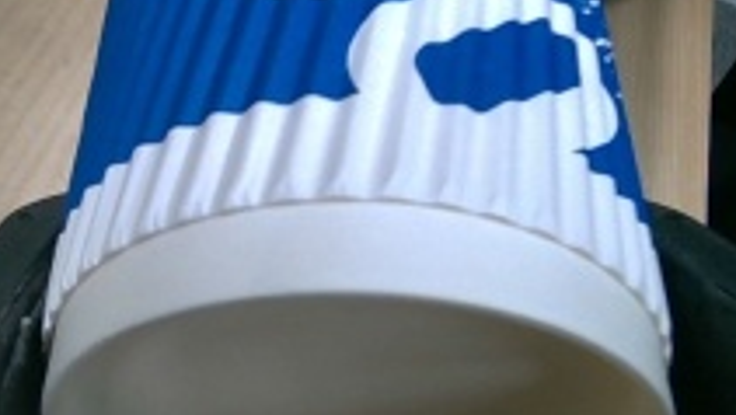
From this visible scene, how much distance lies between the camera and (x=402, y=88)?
6.3cm

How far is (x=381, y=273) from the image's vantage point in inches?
2.09

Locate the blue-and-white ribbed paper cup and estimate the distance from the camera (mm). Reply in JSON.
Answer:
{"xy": [357, 130], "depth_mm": 60}

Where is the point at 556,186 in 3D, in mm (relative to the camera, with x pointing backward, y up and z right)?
(-63, 2, 15)

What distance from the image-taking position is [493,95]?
65 mm

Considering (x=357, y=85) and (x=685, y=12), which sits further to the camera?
(x=685, y=12)

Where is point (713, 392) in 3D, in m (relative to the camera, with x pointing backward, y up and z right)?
(-0.073, -0.017, 0.030)

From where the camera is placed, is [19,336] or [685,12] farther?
[685,12]

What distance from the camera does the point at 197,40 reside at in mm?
66

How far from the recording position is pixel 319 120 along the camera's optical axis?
0.060 m

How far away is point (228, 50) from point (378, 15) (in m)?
0.013

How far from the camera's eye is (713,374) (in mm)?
73

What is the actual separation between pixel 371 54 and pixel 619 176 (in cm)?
2.5

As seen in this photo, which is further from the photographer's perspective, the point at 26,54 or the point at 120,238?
the point at 26,54

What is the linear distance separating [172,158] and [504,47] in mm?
31

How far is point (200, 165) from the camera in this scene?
0.059m

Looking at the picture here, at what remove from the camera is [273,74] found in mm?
63

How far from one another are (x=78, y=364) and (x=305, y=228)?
0.025 meters
